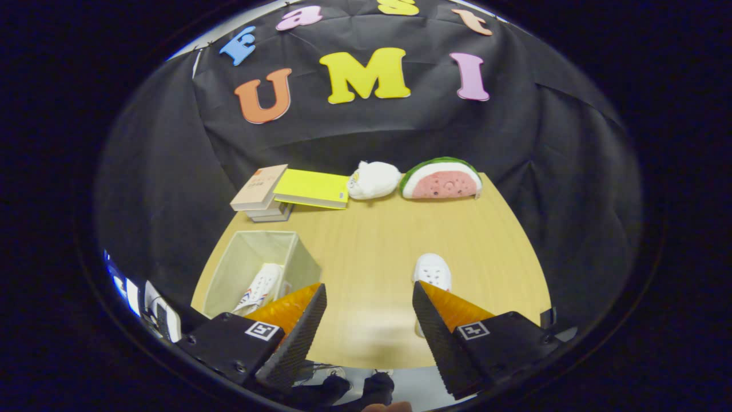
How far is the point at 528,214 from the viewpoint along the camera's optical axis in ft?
2.658

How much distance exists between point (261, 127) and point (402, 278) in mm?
951

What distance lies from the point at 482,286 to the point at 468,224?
232mm

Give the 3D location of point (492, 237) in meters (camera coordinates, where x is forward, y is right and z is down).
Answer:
(0.460, 0.362, 0.092)

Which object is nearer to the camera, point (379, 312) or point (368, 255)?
point (379, 312)

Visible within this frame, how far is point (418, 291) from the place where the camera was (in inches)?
5.21

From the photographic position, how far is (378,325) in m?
0.323

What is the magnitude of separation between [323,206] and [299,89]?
60.8 centimetres

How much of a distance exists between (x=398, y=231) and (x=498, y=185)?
0.800 meters

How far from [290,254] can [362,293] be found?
201mm

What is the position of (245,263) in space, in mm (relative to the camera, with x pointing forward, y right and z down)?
(392, -339, 165)

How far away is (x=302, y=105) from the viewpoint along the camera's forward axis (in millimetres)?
642

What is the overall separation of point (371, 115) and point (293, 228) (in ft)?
1.987

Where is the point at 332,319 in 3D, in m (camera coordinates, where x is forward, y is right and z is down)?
(0.346, -0.089, 0.286)

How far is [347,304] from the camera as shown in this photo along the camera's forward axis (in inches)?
14.76

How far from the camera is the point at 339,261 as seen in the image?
0.484 metres

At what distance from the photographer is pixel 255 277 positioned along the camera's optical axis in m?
0.410

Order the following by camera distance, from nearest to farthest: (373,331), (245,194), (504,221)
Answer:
1. (373,331)
2. (504,221)
3. (245,194)

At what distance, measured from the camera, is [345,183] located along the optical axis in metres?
0.708

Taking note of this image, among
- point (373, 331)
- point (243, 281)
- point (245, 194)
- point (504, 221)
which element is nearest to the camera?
point (373, 331)

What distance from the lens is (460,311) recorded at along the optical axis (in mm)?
88

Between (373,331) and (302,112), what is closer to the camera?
(373,331)

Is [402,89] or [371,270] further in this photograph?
[402,89]
